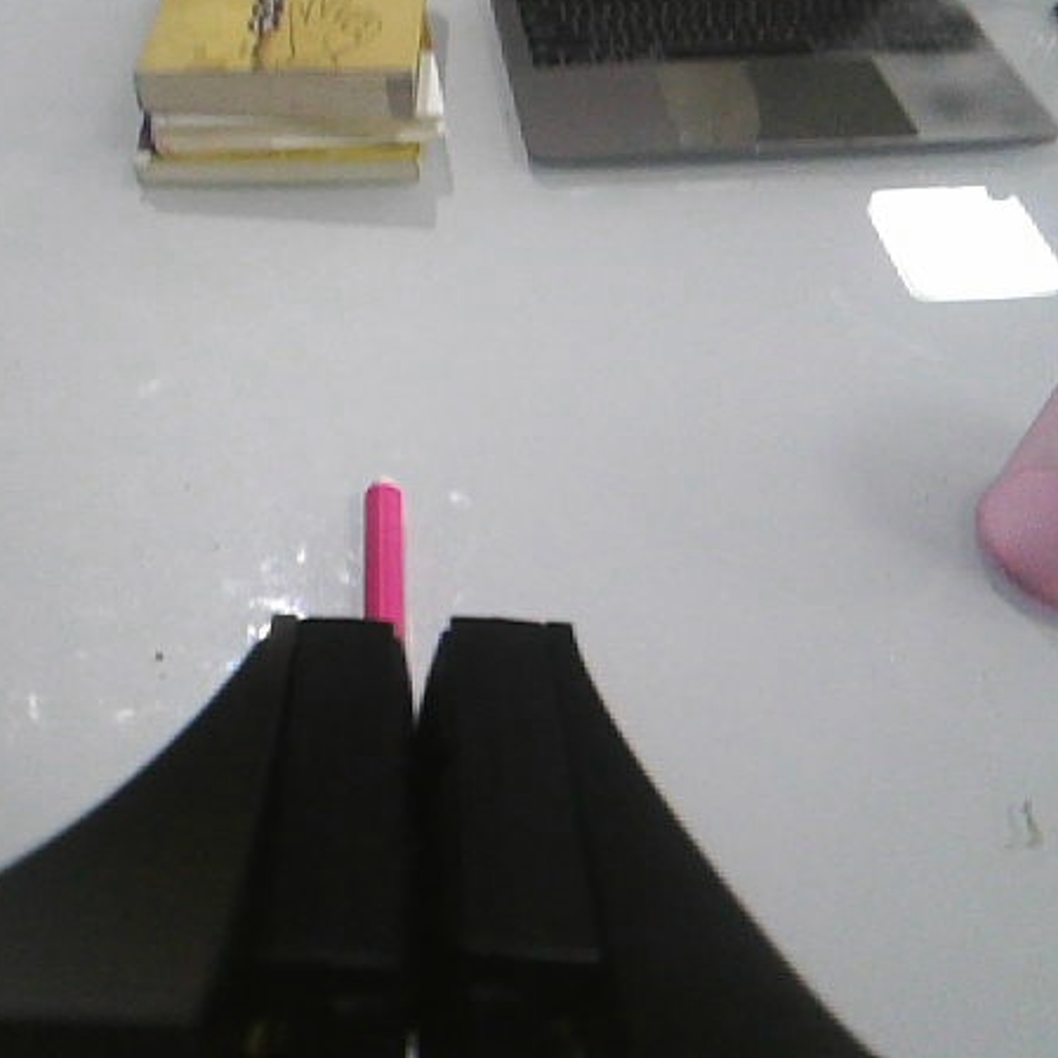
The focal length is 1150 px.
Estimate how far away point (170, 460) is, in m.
0.503
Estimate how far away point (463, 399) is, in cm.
52.7
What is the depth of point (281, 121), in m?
0.607
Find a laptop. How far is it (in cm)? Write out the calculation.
Pixel: (658, 43)
Edges: (503, 45), (990, 45)
Size in the image = 990 - 503 = 487 px
Real size ≈ 29.6 cm
Distance = focal length × real size / size in the image = 1150 × 29.6 / 487 = 69.9 cm
